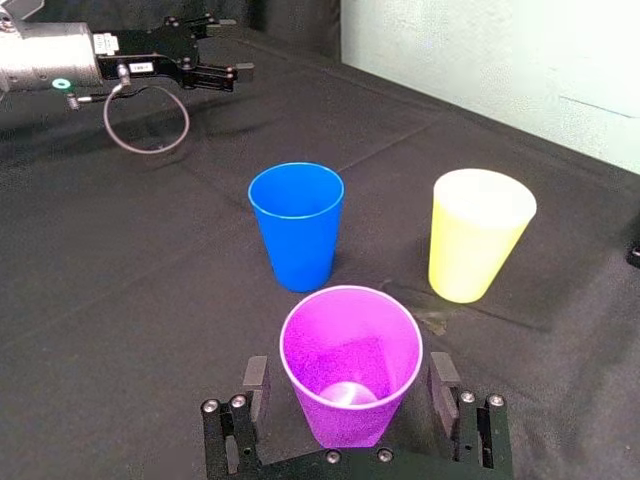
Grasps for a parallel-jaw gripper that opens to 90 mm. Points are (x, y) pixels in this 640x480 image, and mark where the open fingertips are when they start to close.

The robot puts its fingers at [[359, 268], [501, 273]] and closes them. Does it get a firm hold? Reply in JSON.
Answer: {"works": false, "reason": "slips"}

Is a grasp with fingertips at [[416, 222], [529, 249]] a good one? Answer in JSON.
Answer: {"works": true}

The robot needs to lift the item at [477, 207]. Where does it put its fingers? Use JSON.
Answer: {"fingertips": [[411, 219], [534, 255]]}

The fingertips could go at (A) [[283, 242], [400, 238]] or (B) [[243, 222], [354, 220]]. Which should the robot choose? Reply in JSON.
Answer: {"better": "B", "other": "finger_hits_object"}

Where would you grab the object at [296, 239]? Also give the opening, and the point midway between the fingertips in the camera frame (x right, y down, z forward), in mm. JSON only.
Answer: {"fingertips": [[239, 225], [357, 218]], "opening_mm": 84, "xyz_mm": [-18, -17, 280]}

